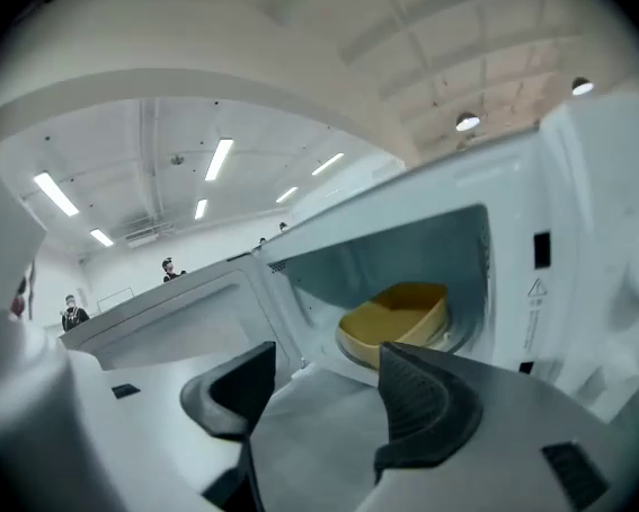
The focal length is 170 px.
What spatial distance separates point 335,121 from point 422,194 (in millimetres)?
2165

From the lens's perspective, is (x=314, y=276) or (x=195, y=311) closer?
(x=195, y=311)

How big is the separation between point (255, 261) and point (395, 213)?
0.757ft

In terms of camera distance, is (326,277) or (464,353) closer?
(464,353)

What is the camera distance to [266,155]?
165.00 inches

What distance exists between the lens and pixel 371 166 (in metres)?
4.879

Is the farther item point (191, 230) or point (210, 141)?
point (191, 230)

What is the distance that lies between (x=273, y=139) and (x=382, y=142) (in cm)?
264.3

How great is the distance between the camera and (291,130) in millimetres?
3610

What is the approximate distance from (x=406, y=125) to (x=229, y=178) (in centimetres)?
550.3

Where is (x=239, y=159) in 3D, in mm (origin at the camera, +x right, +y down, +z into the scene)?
(-2078, -2476, 3859)

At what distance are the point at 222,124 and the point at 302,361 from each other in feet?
12.895

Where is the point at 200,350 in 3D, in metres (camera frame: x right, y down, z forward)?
(-0.181, 0.140, 0.208)

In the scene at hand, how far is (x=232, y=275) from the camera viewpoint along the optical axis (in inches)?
9.81

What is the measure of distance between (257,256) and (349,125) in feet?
7.568

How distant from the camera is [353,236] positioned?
15.0 centimetres

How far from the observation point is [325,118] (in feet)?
5.113

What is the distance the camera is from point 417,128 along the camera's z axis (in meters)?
4.127

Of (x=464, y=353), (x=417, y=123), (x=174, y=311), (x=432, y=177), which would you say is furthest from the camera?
(x=417, y=123)

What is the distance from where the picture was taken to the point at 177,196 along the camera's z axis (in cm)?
391.2

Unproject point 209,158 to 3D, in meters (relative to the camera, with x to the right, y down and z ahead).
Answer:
(-2.567, -2.244, 3.264)

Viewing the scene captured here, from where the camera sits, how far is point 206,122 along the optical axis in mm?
2268

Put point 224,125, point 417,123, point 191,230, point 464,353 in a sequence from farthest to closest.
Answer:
point 191,230, point 417,123, point 224,125, point 464,353
